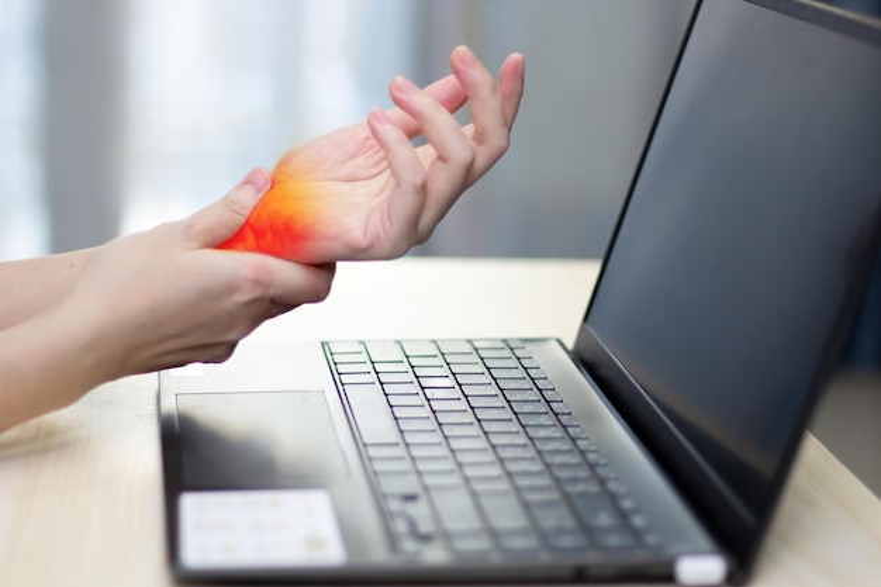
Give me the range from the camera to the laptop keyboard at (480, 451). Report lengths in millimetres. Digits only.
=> 1113
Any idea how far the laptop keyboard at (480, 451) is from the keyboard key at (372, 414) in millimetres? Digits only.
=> 89
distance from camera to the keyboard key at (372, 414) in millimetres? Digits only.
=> 1172
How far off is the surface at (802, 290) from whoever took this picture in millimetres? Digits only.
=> 1042
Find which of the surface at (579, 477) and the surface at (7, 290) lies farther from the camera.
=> surface at (7, 290)
